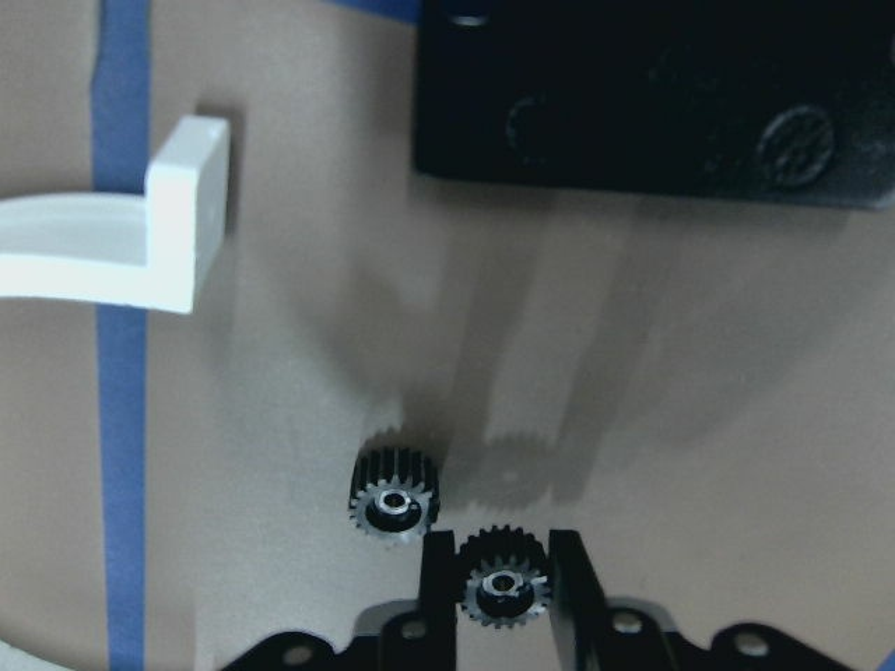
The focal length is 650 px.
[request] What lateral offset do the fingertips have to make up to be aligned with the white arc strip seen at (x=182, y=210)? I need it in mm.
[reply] Left: 51 mm
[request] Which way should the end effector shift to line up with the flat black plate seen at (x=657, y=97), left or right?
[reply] Right
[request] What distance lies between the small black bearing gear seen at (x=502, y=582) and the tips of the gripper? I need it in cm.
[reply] Around 1 cm
